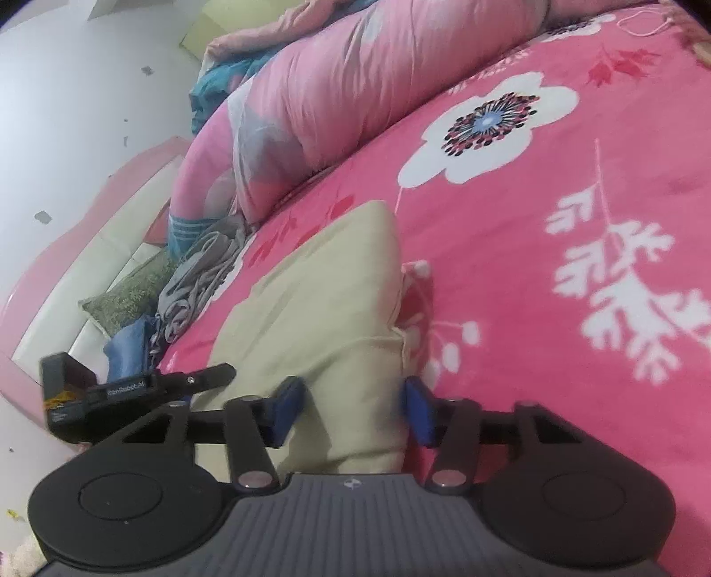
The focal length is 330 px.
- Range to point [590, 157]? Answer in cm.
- Approximately 18 cm
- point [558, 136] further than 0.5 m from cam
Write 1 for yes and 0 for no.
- 0
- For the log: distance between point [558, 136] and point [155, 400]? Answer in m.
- Approximately 0.39 m
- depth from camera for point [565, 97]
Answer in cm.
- Approximately 25 cm
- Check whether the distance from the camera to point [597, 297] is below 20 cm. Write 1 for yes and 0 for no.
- 1
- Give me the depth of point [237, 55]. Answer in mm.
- Approximately 599 mm
